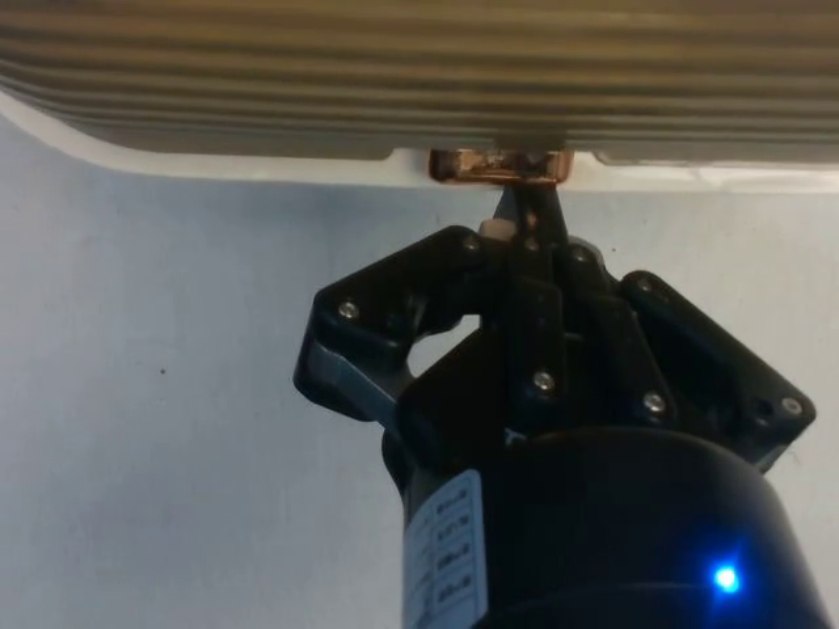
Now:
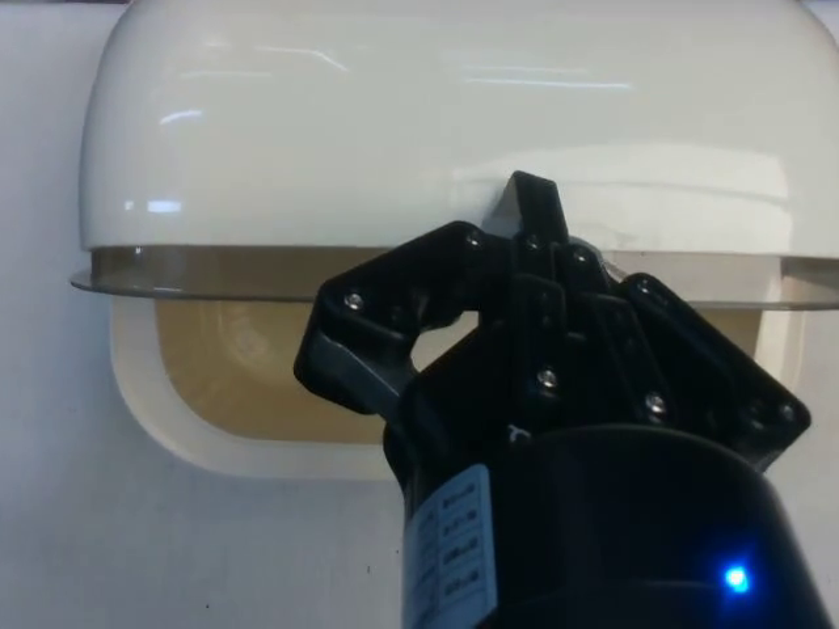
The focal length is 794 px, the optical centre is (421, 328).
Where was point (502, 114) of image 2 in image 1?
out of view
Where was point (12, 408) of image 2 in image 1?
out of view
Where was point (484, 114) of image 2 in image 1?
out of view
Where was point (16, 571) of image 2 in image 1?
out of view
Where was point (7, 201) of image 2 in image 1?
out of view
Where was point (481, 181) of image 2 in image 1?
out of view
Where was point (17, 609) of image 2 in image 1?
out of view
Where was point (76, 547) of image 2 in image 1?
out of view
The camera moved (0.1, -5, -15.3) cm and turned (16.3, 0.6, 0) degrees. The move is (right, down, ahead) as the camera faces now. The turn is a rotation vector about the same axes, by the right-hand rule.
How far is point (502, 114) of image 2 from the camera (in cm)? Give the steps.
Same point in image 1: out of view, so can't triangulate
Depth by eye ≈ 28.5 cm
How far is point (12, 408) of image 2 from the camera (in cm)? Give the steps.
Same point in image 1: out of view, so can't triangulate
Depth by eye ≈ 54.9 cm
